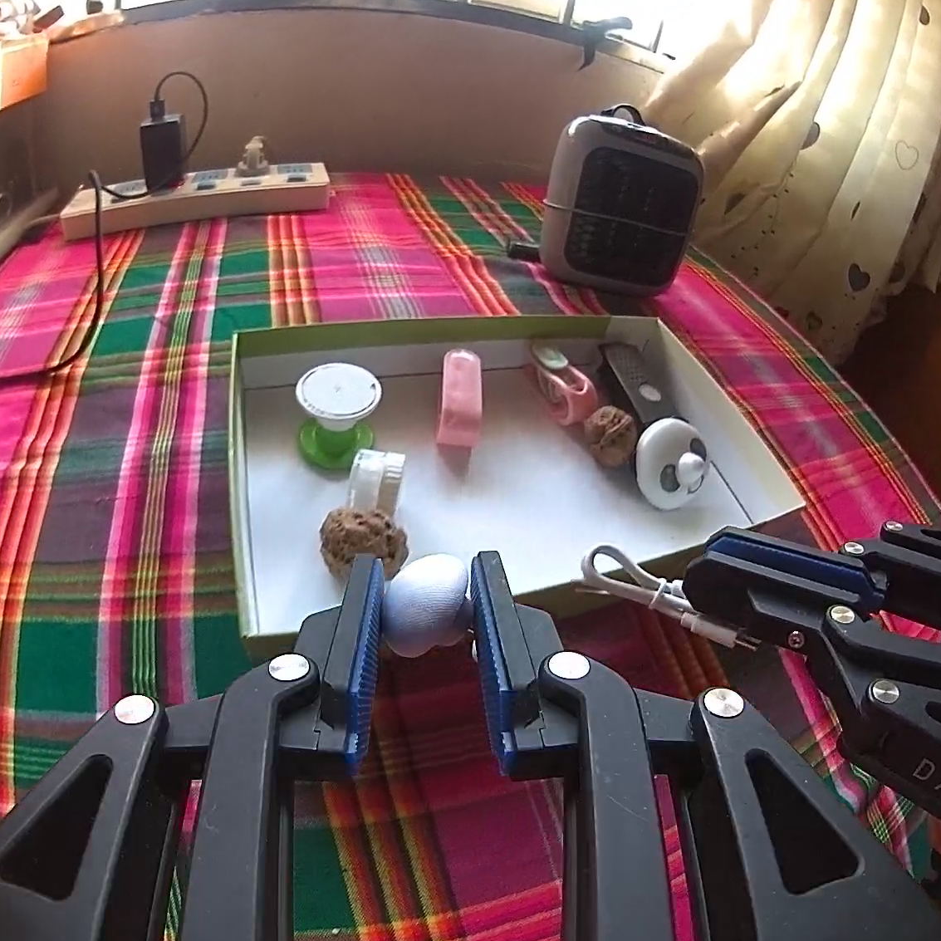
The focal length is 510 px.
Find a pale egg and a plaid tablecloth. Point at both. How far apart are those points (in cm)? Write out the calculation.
Pale egg: at (425, 600), depth ≈ 10.5 cm
Plaid tablecloth: at (35, 505), depth ≈ 17.8 cm
Gap in the image plane ≈ 17.3 cm
Depth gap = 17.8 - 10.5 = 7.3 cm
Distance = sqrt(gap in the image plane^2 + depth gap^2) = sqrt(17.3^2 + 7.3^2) = 18.8 cm
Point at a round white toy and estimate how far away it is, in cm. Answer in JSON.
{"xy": [670, 463], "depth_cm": 21.5}
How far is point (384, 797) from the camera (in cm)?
12.9
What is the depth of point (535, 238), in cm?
43.3
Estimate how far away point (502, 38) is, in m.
0.470
